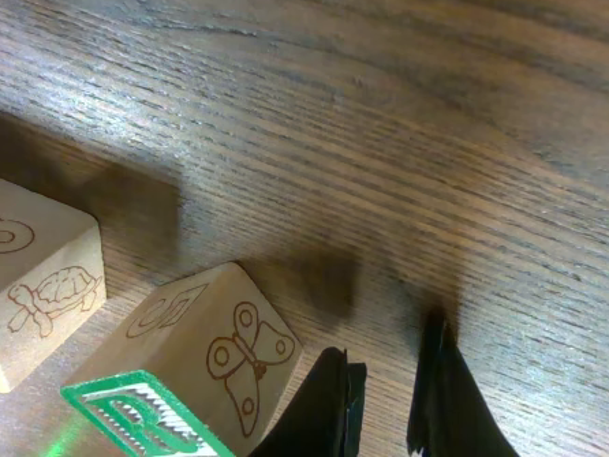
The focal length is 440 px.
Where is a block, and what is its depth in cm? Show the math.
Pixel: (15, 246)
Edge pixels: (17, 186), (17, 384)
Size in the image = 384 - 186 = 198 px
Real size ≈ 4.4 cm
Depth = focal length × real size / size in the image = 440 × 4.4 / 198 = 9.8 cm
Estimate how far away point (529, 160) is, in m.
0.070
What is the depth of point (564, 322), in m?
0.084
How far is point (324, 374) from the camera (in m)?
0.077
